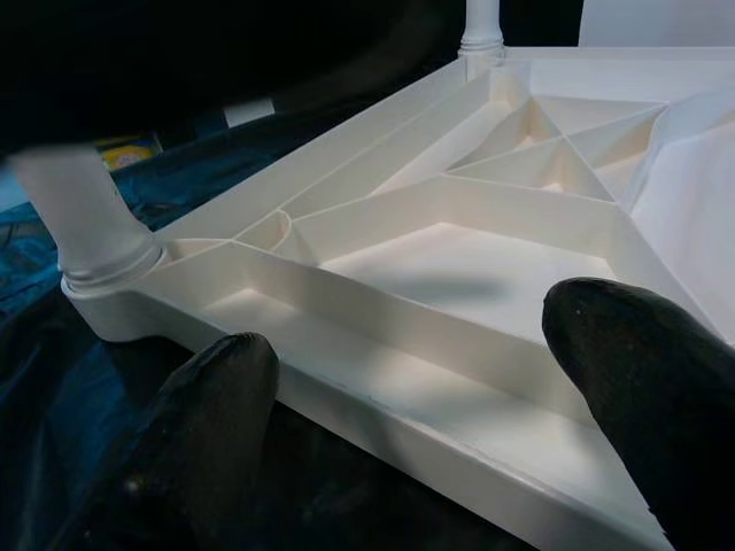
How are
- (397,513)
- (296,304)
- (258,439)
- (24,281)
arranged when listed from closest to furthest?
(258,439) < (397,513) < (296,304) < (24,281)

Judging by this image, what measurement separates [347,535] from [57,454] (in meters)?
0.138

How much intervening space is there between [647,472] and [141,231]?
22.3cm

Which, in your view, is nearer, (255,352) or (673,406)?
(673,406)

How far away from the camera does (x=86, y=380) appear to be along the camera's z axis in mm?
226

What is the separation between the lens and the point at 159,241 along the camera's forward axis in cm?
23.3

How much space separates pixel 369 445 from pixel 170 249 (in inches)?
5.90

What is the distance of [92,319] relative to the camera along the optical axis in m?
0.230

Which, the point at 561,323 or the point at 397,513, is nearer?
the point at 561,323

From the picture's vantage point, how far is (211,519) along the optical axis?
0.067 m

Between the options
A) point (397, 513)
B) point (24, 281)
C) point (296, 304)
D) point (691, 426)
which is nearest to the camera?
point (691, 426)

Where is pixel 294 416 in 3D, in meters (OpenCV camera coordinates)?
(-0.027, 0.055, 0.174)

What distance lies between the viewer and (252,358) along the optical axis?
91mm

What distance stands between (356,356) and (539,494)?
9.1 cm

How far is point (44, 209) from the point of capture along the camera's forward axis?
201 millimetres

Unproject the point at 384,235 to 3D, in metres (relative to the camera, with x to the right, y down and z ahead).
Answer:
(0.009, -0.018, 0.248)

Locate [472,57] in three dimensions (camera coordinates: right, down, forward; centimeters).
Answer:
(9.1, -18.6, 40.6)

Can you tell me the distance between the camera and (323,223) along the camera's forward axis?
23.3 cm

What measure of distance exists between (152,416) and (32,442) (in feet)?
0.604

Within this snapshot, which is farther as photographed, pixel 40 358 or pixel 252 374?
pixel 40 358

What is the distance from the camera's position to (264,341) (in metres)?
0.098

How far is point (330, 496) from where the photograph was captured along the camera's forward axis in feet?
0.488

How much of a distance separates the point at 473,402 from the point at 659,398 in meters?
0.096
